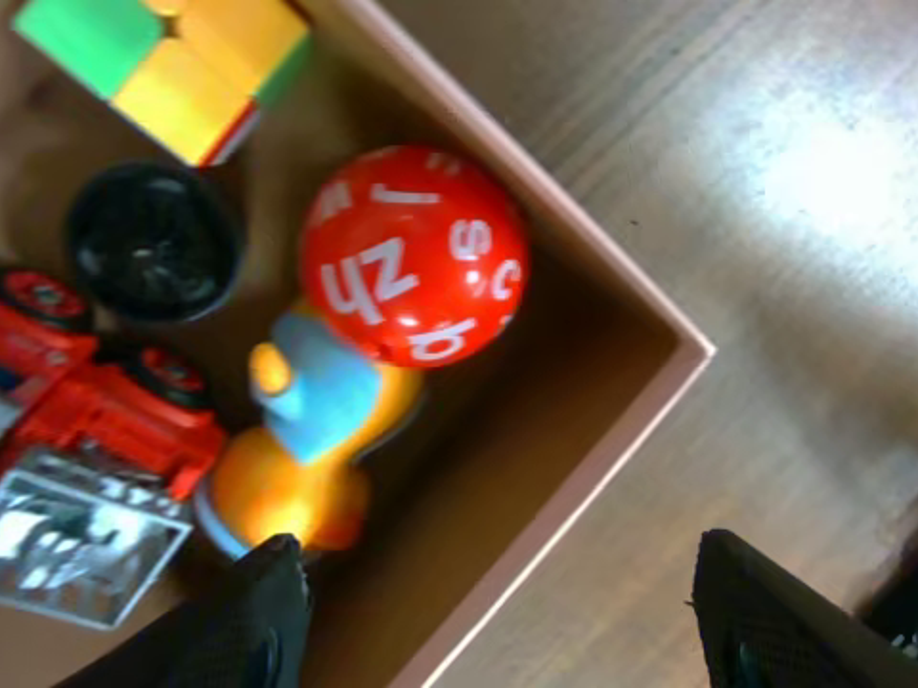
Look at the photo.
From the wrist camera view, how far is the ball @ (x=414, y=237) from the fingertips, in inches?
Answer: 3.4 inches
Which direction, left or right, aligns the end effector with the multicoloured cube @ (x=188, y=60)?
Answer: left
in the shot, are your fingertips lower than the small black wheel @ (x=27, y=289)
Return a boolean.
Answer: true
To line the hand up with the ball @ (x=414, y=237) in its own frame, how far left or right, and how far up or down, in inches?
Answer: left by 0.9 inches, then up by 1.1 inches
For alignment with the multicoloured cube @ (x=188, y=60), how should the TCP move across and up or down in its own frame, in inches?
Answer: left by 3.2 inches, then up by 2.7 inches
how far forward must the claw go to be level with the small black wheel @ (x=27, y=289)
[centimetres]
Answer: 10.6 centimetres
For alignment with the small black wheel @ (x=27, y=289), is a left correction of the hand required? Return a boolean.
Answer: true
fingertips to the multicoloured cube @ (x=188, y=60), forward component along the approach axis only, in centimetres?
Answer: 10.3 centimetres
